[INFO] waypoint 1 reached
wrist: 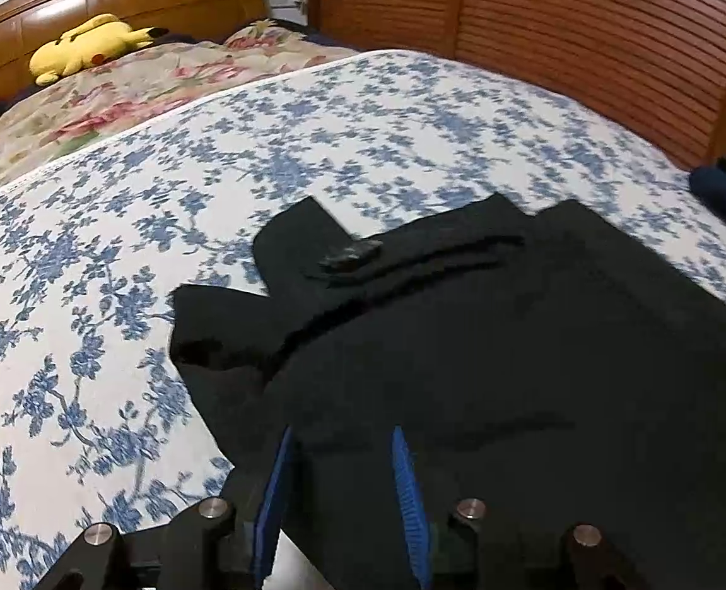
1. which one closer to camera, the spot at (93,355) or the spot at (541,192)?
the spot at (93,355)
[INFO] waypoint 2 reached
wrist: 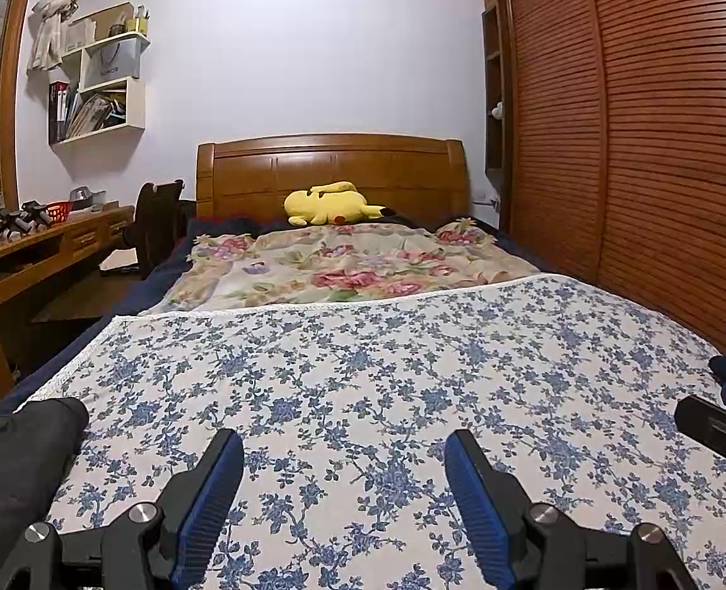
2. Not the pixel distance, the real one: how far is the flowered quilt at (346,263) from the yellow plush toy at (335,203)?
0.548 m
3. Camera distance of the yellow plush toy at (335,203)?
1.742 m
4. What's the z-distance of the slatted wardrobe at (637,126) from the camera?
0.870 m
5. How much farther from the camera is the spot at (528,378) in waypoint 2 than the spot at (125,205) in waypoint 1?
0.283 m
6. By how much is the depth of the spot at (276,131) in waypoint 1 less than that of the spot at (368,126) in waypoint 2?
1.502 m
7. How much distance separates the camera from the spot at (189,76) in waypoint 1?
0.750 m
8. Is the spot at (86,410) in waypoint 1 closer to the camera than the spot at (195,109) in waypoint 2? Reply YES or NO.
YES
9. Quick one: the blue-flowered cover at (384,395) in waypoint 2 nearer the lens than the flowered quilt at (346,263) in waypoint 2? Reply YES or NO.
YES
